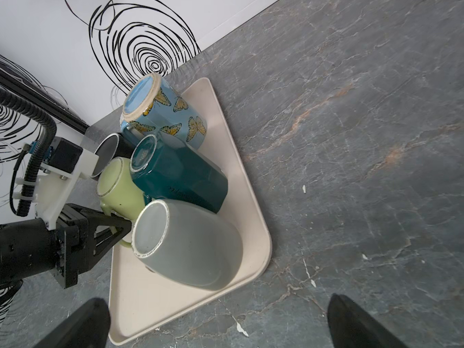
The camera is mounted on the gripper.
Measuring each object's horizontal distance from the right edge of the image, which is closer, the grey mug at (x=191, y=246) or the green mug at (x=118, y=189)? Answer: The grey mug.
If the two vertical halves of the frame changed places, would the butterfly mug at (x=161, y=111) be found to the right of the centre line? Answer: Yes.
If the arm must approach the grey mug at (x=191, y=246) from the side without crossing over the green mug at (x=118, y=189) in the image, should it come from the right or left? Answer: Right.
